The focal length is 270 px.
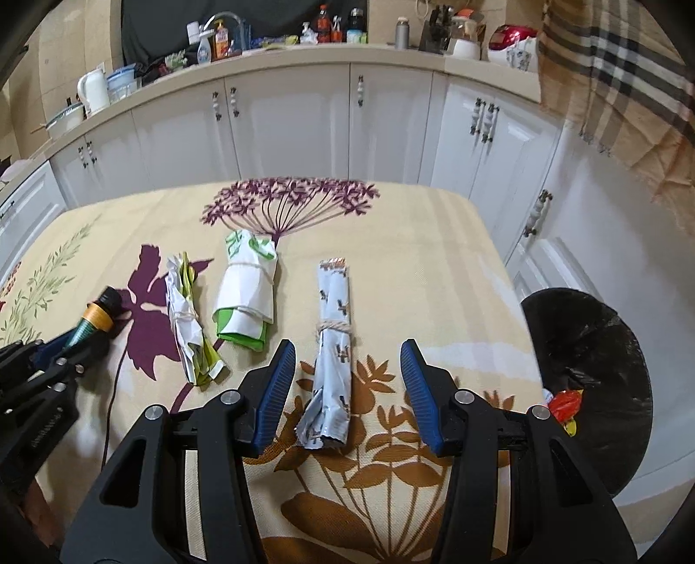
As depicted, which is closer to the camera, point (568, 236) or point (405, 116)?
point (568, 236)

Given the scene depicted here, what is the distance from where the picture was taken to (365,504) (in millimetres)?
85

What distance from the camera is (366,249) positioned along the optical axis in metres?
0.191

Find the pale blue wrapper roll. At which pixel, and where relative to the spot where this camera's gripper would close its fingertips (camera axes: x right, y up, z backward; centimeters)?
(332, 347), offset (-0.9, 0.3, 0.2)

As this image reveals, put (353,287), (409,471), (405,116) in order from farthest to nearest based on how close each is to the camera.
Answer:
(405,116)
(353,287)
(409,471)

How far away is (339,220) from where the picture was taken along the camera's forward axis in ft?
0.708

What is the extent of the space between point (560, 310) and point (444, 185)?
2.553ft

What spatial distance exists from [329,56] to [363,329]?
0.901 metres

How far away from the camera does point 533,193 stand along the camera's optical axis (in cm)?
46.1

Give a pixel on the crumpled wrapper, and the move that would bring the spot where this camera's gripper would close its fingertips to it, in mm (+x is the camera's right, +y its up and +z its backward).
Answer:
[189,321], offset (-93, 12, -4)

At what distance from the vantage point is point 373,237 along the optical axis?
20.1 centimetres

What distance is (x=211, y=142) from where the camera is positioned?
0.829 meters

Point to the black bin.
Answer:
(587, 347)

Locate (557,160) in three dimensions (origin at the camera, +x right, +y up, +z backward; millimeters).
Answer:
(408, 233, -365)

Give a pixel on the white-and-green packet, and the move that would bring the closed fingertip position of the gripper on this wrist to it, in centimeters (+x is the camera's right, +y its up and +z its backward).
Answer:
(248,295), offset (-5.4, 2.8, -0.4)

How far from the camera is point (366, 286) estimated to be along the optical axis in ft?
0.551

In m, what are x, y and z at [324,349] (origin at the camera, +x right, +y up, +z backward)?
(-0.012, -0.034, -0.127)

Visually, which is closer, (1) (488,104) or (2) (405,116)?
(1) (488,104)

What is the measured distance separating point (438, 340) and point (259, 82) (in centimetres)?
96.4

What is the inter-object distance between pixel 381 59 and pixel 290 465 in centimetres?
99.6

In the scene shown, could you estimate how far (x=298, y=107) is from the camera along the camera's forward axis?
0.786 m
